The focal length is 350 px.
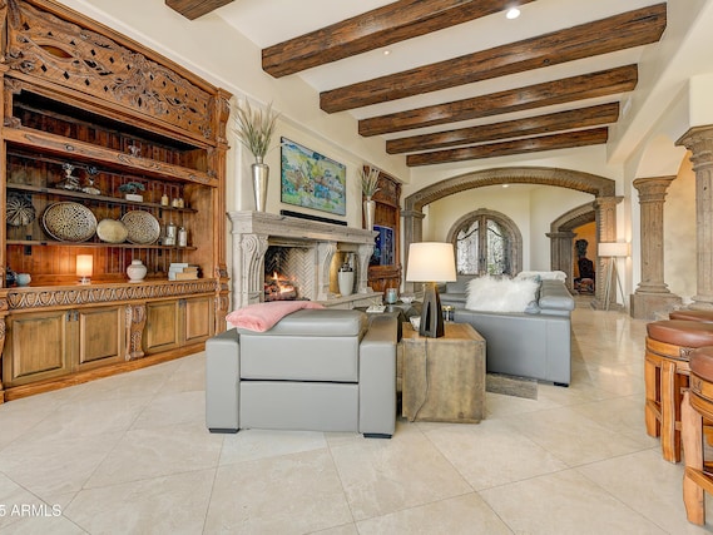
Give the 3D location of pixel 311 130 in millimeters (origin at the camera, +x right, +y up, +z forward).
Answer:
(-643, 1987, 5110)

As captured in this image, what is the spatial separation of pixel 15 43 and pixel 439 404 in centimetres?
368

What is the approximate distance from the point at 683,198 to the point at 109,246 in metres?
8.39

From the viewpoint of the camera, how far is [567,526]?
4.03 feet

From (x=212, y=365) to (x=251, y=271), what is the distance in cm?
219

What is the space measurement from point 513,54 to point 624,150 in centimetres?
338

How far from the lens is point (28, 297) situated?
2.55m

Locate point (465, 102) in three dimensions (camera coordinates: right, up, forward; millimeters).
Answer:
(1679, 2530, 5263)

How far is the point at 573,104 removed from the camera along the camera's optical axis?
17.3ft

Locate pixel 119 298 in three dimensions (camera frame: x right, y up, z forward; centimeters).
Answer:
(-200, -27, 305)

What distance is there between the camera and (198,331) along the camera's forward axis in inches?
148

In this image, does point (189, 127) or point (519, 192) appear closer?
point (189, 127)

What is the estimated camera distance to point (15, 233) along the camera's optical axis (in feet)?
9.52

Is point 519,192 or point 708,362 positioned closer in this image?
point 708,362

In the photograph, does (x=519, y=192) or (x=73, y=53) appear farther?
(x=519, y=192)

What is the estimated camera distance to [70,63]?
2.73 meters

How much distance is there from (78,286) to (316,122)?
3.64m

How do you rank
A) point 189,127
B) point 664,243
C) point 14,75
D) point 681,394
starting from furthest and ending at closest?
point 664,243, point 189,127, point 14,75, point 681,394

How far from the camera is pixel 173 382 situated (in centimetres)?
286

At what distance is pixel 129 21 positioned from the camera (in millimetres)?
2993

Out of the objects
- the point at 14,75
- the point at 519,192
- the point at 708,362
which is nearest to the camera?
the point at 708,362

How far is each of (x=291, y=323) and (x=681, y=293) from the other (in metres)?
7.10

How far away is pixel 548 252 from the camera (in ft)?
31.4
